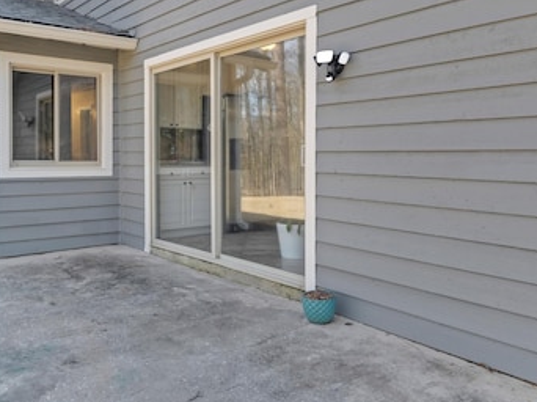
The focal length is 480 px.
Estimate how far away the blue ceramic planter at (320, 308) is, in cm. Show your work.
Edges: (302, 310), (336, 310)
True size: about 22.2 cm
Size in the image = 336 - 302 = 34 px
Distance = focal length * true size / size in the image = 480 * 22.2 / 34 = 313.4 cm
